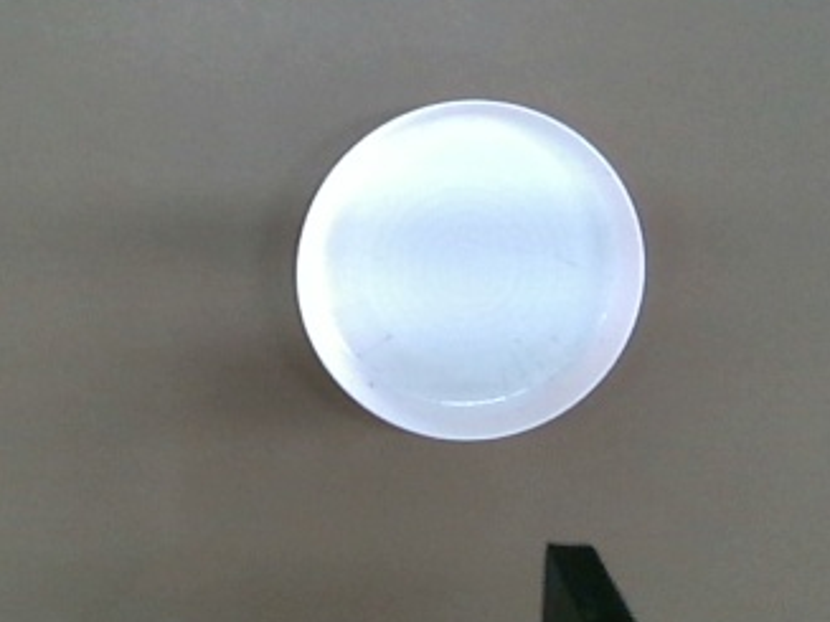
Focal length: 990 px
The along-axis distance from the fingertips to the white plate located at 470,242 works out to 37.6 cm.
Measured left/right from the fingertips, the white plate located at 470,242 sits 9.2 cm right.
